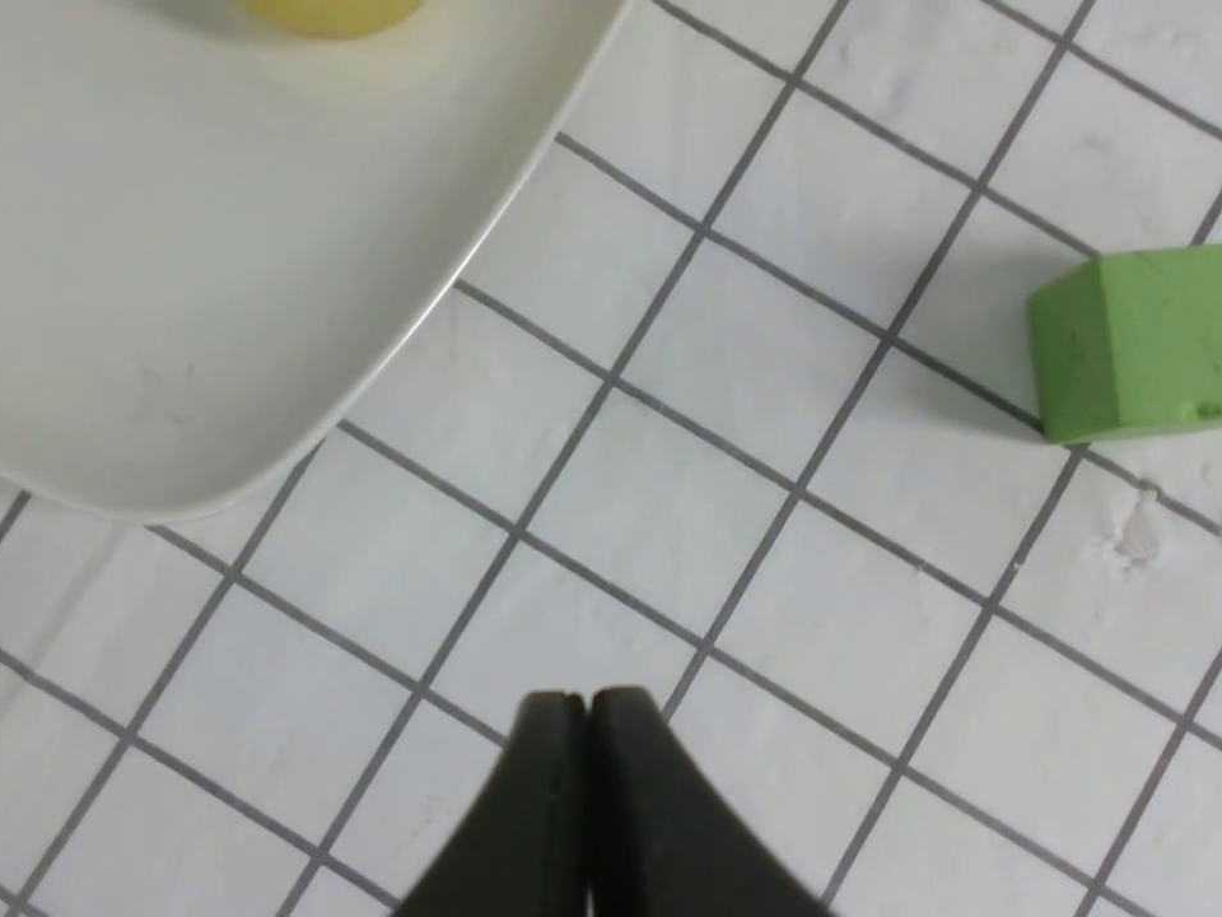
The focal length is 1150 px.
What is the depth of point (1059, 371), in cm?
24.8
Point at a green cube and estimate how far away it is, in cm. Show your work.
Location: (1157, 326)
Endpoints: (1150, 251), (1171, 432)
Apparent size = sqrt((1171 - 1150)^2 + (432 - 251)^2) = 182 px
Real size ≈ 3.5 cm
Distance from the camera = focal length * real size / apparent size = 1150 * 3.5 / 182 = 22.1 cm
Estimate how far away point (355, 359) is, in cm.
24.1
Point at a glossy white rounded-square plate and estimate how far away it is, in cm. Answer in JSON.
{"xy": [94, 220], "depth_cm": 25.4}
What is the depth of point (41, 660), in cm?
25.4
